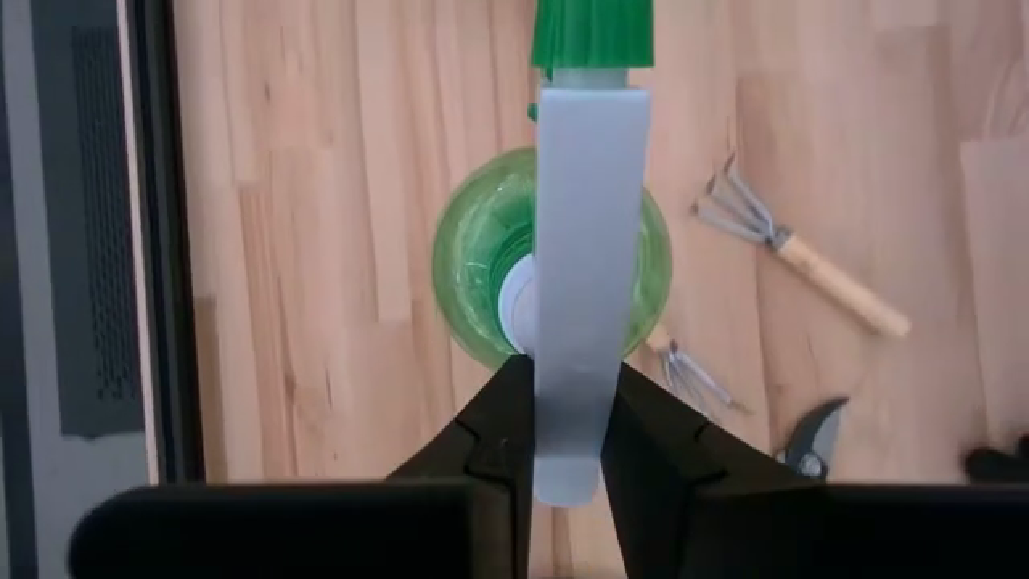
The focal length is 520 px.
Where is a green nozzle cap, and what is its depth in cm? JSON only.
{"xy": [595, 32], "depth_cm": 6.4}
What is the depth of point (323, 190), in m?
0.360
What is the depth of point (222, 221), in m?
0.363
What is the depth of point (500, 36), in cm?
35.5
